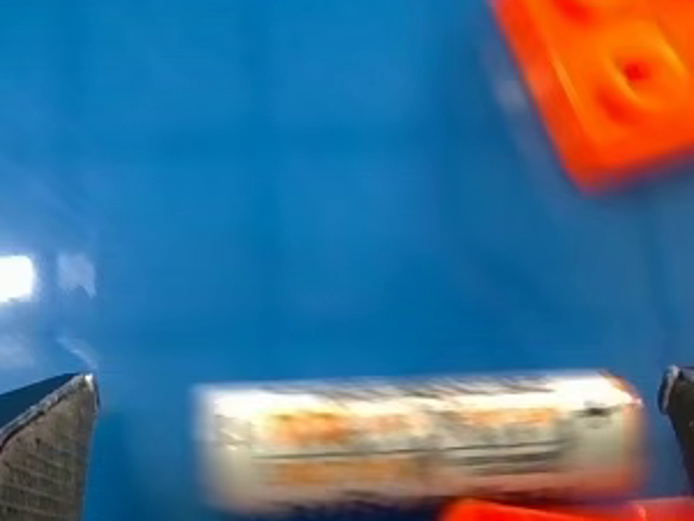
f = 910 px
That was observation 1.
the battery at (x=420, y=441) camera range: 10.7 cm
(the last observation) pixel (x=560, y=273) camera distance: 12.8 cm
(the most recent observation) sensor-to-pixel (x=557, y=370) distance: 12.2 cm
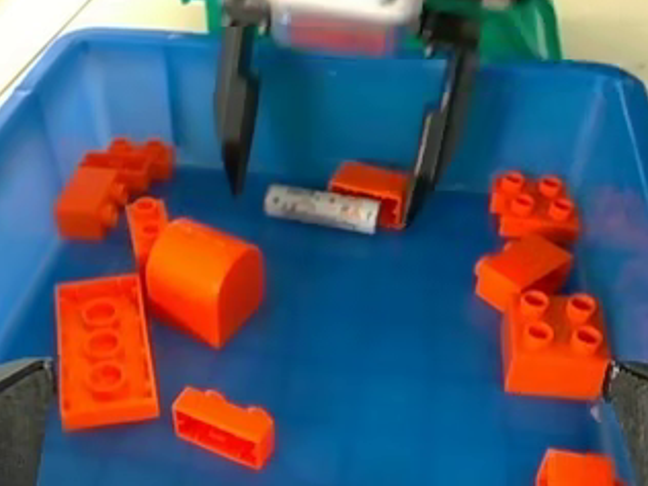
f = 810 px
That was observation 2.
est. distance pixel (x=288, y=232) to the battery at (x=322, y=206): 1.7 cm
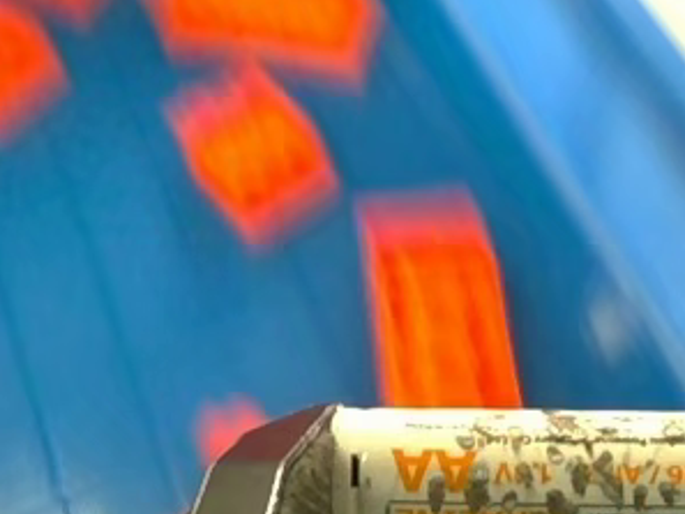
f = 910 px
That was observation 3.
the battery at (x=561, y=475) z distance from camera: 8.9 cm
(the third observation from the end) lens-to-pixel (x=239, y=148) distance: 13.1 cm
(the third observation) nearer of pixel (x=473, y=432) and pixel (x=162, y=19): pixel (x=473, y=432)
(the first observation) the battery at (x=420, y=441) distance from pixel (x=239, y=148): 5.0 cm
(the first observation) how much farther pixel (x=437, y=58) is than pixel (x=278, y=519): 3.0 cm
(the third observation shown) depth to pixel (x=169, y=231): 23.9 cm
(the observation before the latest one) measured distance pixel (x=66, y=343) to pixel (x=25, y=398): 17.8 cm
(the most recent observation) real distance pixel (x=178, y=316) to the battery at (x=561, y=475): 15.0 cm
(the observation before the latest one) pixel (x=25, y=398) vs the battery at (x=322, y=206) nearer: pixel (x=25, y=398)
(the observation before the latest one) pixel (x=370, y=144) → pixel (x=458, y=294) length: 7.9 cm
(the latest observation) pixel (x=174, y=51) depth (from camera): 27.1 cm
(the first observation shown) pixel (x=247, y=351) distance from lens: 11.9 cm
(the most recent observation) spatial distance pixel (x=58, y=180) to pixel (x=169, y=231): 3.5 cm
